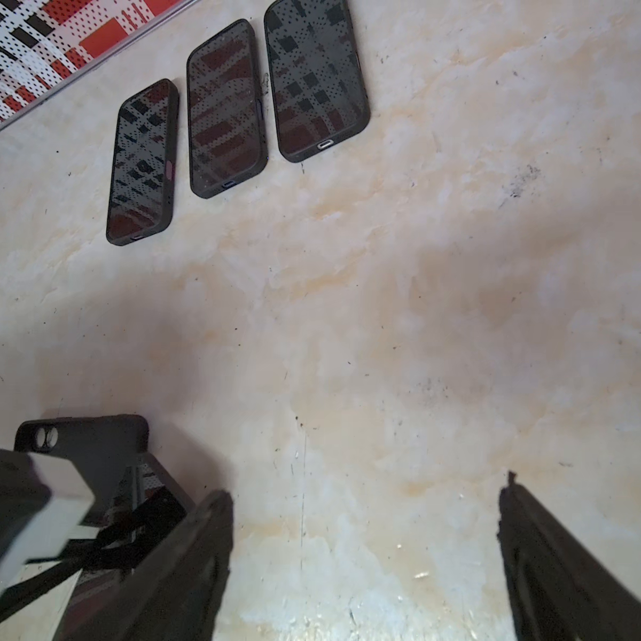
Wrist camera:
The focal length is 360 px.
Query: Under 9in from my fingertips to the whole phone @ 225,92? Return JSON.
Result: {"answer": false}
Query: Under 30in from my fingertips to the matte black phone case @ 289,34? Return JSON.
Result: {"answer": true}
